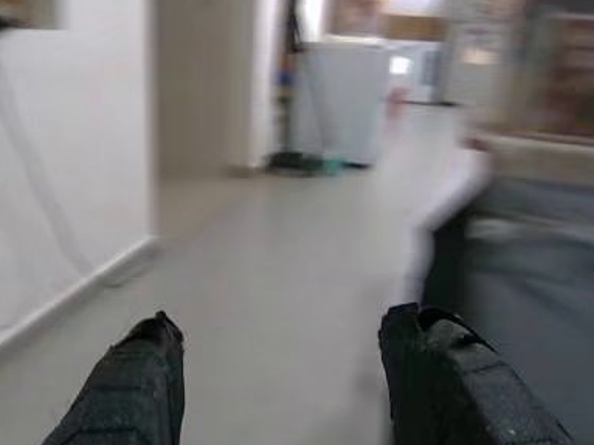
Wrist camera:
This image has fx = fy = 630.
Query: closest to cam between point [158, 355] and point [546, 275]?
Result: Closer: point [158, 355]
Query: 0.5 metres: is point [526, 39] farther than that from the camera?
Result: yep
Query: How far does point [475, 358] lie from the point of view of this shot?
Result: 0.08 metres from the camera.
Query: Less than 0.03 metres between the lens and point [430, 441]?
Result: nope
